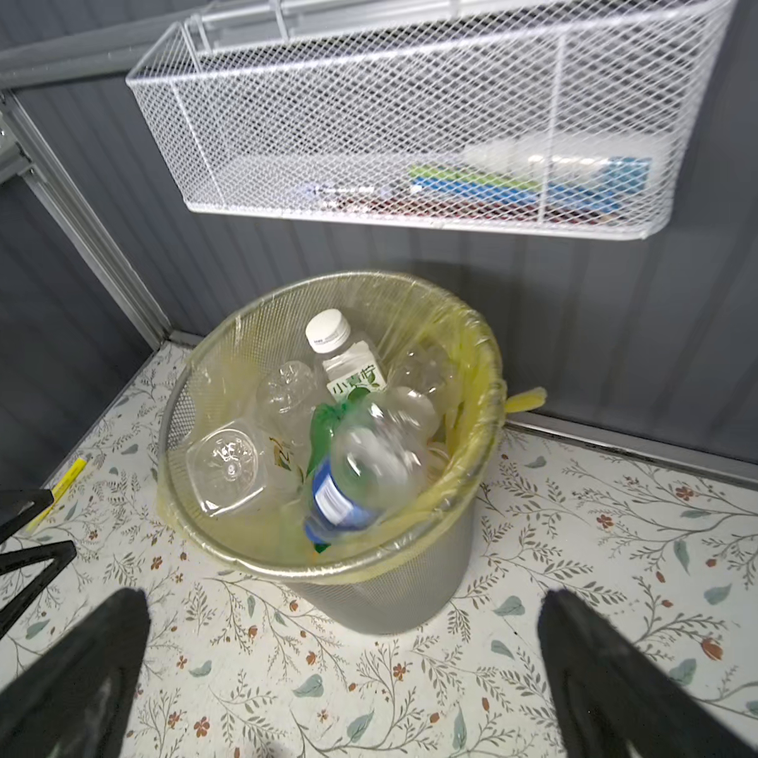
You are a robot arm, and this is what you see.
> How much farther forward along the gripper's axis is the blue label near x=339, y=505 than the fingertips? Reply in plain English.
Along the tool axis, the blue label near x=339, y=505 sits beyond the tool tip by 155mm.
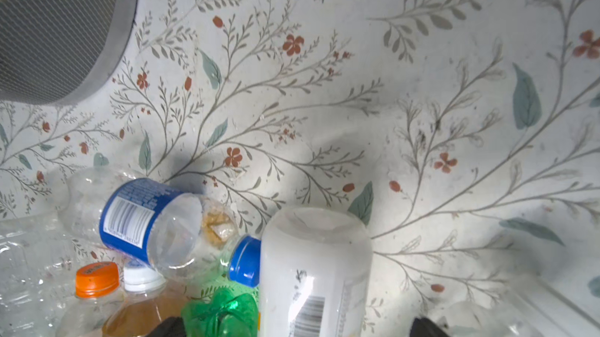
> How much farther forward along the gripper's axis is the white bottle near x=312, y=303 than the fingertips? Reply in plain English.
Along the tool axis, the white bottle near x=312, y=303 sits beyond the tool tip by 26mm.
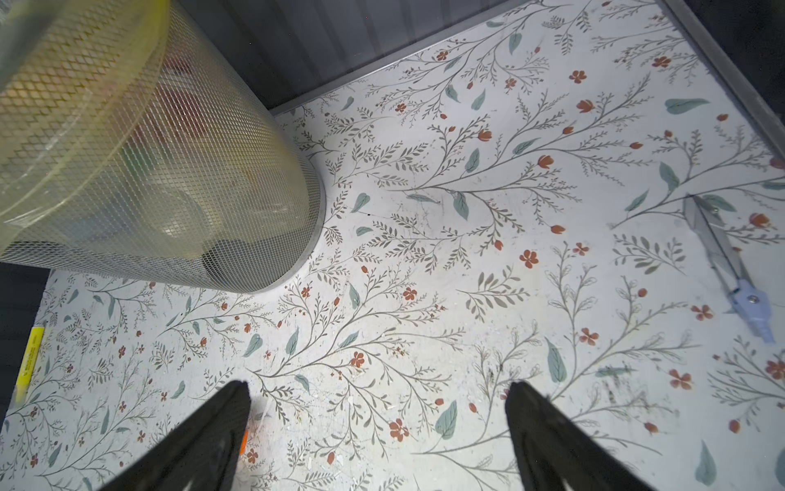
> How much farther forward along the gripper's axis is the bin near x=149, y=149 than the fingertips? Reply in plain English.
Along the tool axis, the bin near x=149, y=149 sits beyond the tool tip by 122mm.
